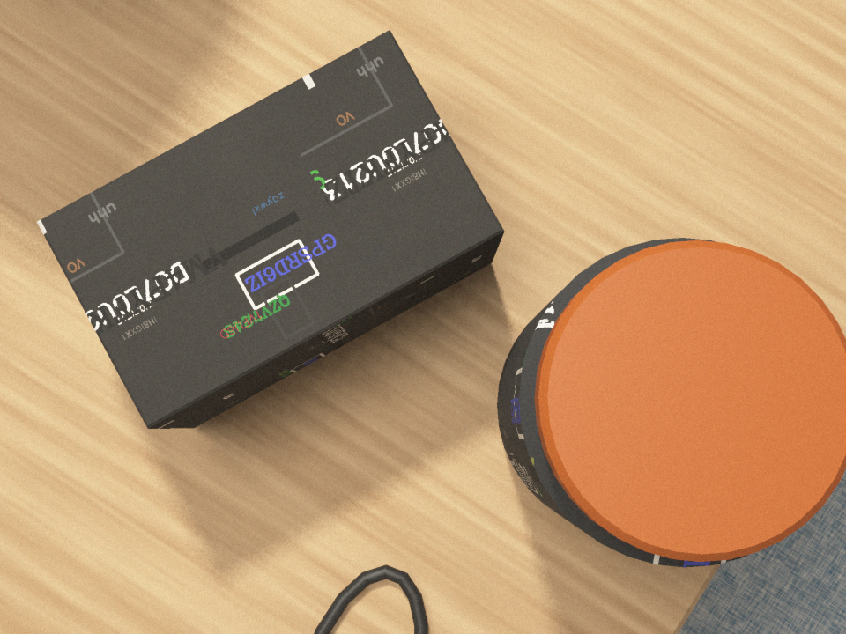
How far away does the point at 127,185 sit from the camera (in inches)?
14.04

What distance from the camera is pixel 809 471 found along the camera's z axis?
0.296m

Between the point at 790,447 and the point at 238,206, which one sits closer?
the point at 790,447

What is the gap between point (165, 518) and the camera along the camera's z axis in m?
0.420

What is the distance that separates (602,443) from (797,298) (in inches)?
2.29

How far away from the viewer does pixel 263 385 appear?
16.04 inches

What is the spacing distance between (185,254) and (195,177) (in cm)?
2.2

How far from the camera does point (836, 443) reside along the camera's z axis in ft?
0.972

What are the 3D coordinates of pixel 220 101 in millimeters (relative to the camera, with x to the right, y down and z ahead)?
(-70, -74, 432)

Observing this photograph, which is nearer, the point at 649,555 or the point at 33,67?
the point at 649,555

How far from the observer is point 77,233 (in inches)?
14.00

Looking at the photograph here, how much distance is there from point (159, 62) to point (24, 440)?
0.138 meters

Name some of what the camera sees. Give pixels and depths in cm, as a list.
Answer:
- box (274, 237): 35.5 cm

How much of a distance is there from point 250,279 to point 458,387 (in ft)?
0.323

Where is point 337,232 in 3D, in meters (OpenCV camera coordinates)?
(-0.024, -0.024, 0.355)

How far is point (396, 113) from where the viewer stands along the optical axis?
35.8 cm

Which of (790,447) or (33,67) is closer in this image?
(790,447)

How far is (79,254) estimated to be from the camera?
355 mm
